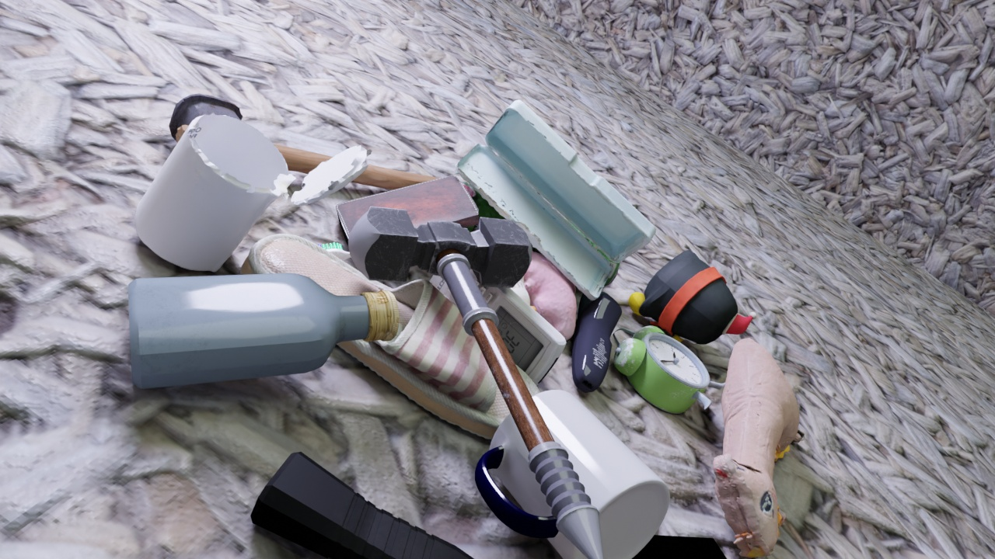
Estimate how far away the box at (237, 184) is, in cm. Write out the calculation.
Edge pixels: (177, 265), (359, 146)
Physical size across the line of sight ≈ 15.6 cm
Size in pixels = sqrt((359 - 177)^2 + (265 - 146)^2) = 217 px
Focal length ≈ 710 px
Depth = focal length * physical size / size in pixels = 710 * 15.6 / 217 = 51.0 cm
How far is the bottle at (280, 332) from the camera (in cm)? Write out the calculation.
Edge pixels: (130, 334), (398, 322)
Physical size across the line of sight ≈ 17.1 cm
Size in pixels = sqrt((398 - 130)^2 + (334 - 322)^2) = 268 px
Depth = focal length * physical size / size in pixels = 710 * 17.1 / 268 = 45.3 cm
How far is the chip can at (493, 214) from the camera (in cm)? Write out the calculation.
Edge pixels: (466, 191), (616, 274)
Physical size across the line of sight ≈ 19.1 cm
Size in pixels = sqrt((616 - 466)^2 + (274 - 191)^2) = 171 px
Depth = focal length * physical size / size in pixels = 710 * 19.1 / 171 = 79.3 cm
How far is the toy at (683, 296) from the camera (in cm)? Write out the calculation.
Edge pixels: (673, 257), (741, 333)
Physical size across the line of sight ≈ 12.1 cm
Size in pixels = sqrt((741 - 673)^2 + (333 - 257)^2) = 102 px
Depth = focal length * physical size / size in pixels = 710 * 12.1 / 102 = 84.2 cm
